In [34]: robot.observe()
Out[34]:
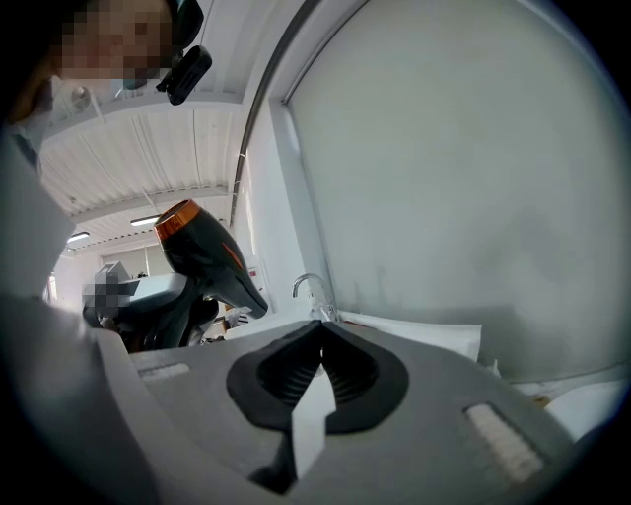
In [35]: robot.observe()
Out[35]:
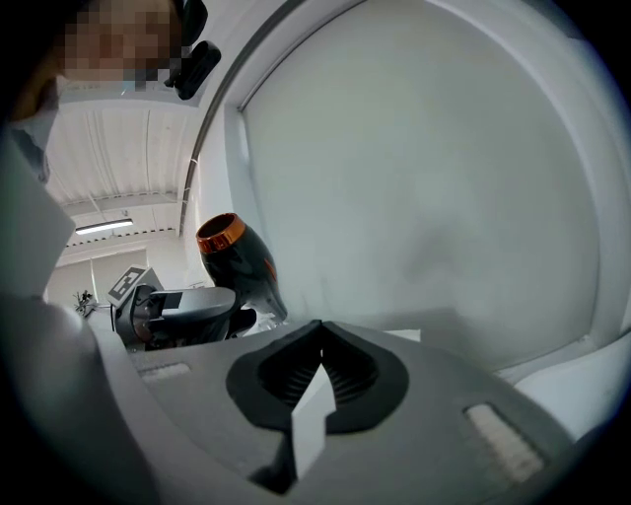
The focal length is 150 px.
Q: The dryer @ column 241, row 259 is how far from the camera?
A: about 0.156 m
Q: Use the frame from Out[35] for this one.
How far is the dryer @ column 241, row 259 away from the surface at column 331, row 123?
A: about 0.720 m
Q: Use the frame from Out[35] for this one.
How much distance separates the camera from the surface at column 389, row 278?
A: about 0.502 m
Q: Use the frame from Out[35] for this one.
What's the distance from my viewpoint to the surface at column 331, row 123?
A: about 0.558 m
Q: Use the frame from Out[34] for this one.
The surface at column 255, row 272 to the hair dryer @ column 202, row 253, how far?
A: about 1.723 m
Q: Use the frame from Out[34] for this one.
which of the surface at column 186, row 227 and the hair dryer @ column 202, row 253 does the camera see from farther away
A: the hair dryer @ column 202, row 253
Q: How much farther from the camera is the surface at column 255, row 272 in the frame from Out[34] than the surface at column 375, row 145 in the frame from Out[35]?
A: 1.259 m
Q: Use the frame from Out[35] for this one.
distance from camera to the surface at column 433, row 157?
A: about 0.361 m
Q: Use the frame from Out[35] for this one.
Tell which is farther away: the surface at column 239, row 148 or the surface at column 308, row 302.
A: the surface at column 239, row 148
